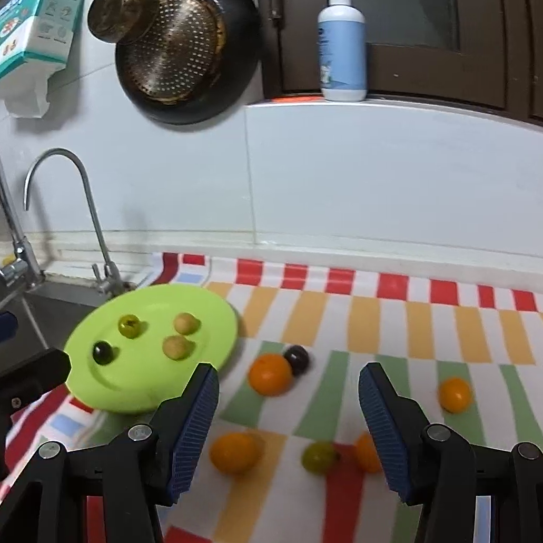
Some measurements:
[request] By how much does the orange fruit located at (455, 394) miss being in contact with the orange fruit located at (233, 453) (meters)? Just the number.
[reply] 0.166
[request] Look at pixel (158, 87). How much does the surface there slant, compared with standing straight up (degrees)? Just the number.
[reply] 7
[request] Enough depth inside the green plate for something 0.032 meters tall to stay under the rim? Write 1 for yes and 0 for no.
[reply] 0
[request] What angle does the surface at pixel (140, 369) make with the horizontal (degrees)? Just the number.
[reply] 1
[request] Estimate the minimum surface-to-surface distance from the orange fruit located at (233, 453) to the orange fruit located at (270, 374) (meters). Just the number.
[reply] 0.043
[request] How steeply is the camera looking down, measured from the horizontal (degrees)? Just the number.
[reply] 30
